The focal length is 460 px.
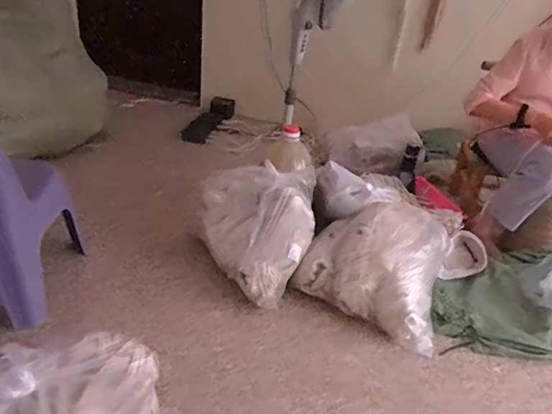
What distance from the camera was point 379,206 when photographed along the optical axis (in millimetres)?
1467

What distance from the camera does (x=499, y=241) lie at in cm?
164.5

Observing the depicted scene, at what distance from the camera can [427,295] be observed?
1.39m

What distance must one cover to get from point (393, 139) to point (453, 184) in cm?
31.8

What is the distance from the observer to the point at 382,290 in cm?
133.2

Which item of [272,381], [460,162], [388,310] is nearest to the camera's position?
[272,381]

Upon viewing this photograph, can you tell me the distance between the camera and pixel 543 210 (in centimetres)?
156.3

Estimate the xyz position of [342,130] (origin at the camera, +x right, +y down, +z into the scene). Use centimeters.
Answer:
(30.1, -34.7, 208.1)

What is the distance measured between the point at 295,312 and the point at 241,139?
1.12 m

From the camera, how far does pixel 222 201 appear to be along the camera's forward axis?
4.704ft

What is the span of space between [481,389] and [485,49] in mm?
1614

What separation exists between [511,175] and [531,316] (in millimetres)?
497

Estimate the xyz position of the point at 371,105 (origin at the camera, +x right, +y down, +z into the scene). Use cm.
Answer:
(48.8, -52.1, 235.4)

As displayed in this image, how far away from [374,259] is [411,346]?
26.0 cm

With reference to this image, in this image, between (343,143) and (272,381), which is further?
(343,143)

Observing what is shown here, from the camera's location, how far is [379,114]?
2.37 meters

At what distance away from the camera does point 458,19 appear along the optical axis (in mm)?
2106

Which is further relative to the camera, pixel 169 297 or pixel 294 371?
pixel 169 297

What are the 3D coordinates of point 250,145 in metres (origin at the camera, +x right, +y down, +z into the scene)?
(-0.126, -0.303, 2.263)

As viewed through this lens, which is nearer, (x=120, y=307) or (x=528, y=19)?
(x=120, y=307)

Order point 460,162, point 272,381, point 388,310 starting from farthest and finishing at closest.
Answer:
point 460,162, point 388,310, point 272,381

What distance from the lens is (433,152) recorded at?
6.859 ft

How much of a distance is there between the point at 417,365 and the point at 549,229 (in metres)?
0.75
